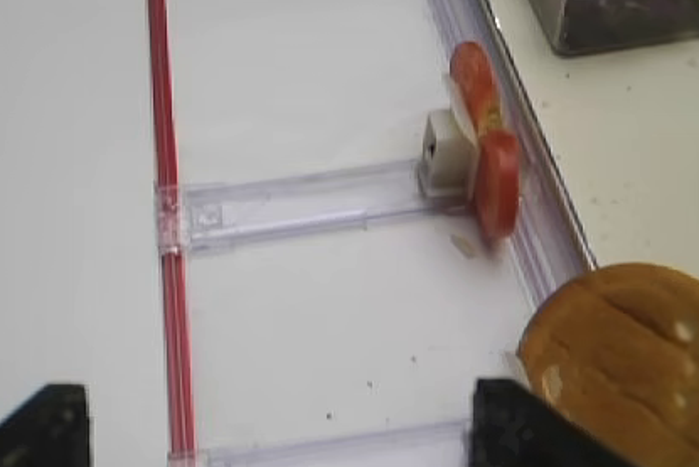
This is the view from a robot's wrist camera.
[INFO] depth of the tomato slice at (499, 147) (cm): 34.9
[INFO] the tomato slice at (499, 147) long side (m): 0.047
